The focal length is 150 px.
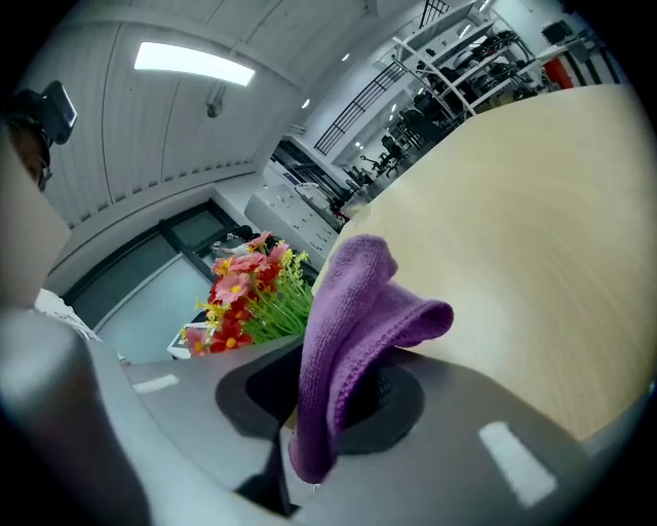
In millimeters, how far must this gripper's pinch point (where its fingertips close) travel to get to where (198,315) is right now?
1528

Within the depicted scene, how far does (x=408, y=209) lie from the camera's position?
0.422m

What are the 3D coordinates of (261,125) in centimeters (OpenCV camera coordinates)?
(-121.3, -252.2, 224.6)

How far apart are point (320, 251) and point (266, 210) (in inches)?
39.17

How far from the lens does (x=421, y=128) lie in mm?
1312

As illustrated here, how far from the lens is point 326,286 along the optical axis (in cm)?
8.3

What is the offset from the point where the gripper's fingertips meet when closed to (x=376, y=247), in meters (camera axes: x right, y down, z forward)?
(0.034, -0.060, -0.027)

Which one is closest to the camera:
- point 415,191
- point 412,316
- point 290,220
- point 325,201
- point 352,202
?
point 412,316

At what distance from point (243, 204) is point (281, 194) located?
0.682 meters

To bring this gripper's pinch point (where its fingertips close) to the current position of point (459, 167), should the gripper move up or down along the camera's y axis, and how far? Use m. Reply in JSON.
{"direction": "up", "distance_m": 0.306}

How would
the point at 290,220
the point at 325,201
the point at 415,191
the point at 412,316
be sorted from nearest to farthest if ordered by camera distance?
the point at 412,316 → the point at 415,191 → the point at 290,220 → the point at 325,201

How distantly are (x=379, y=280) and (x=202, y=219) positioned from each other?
3103mm

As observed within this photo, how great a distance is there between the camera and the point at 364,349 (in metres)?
0.064

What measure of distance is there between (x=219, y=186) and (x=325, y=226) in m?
2.032

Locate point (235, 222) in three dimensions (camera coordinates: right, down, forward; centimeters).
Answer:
(-155.2, -64.7, 241.1)

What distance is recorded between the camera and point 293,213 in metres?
2.341

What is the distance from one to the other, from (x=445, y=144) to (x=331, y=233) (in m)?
2.266

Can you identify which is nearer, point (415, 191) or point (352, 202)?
point (415, 191)

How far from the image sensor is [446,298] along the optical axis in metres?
0.162

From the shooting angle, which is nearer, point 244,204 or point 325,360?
point 325,360

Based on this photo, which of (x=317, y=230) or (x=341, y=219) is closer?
(x=317, y=230)

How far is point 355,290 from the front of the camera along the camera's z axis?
0.239 feet

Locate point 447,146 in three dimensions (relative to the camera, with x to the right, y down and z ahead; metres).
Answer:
(0.517, -0.485, 0.471)

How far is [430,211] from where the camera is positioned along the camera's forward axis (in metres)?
0.315

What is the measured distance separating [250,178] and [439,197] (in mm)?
3537

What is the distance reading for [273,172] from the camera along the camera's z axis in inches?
141.23

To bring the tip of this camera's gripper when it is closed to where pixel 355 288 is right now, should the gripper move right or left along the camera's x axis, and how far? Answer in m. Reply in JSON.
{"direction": "right", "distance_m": 0.021}
